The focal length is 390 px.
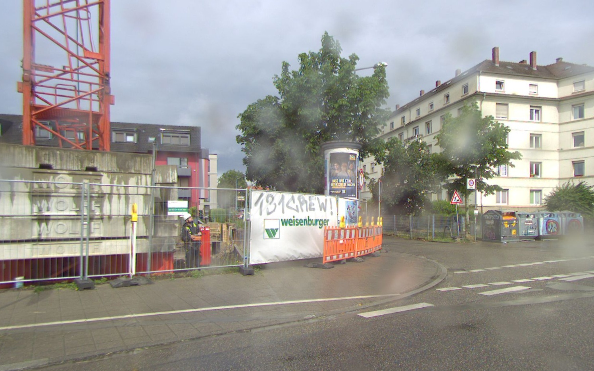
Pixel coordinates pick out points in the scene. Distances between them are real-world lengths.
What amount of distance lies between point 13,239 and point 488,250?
15.1 metres

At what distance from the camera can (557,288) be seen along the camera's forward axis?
733 cm

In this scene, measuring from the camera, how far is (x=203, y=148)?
57.4m

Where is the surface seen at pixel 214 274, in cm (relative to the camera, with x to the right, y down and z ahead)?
(-189, 198, 901)

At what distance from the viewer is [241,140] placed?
3027cm

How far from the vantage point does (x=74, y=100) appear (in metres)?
12.2

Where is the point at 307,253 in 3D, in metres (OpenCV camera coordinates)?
(0.31, 1.86, 11.02)

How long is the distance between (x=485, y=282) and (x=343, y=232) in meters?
4.59

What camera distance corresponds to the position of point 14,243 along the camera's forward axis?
348 inches

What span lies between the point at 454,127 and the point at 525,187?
23.8 m

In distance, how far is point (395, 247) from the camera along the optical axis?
17075mm

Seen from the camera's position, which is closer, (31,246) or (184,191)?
(31,246)

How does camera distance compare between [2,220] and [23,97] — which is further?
[23,97]

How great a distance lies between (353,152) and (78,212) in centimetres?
944

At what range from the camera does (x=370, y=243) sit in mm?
14347

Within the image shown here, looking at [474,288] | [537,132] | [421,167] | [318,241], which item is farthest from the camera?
[537,132]

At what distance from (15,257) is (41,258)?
2.44 feet

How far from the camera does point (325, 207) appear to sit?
455 inches

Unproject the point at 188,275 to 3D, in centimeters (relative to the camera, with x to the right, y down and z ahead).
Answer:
(-247, 199, 890)

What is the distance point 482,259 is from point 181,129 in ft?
159

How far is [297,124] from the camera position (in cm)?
1814

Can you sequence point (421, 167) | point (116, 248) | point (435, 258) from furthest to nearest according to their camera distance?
1. point (421, 167)
2. point (435, 258)
3. point (116, 248)

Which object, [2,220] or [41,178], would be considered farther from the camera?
[2,220]
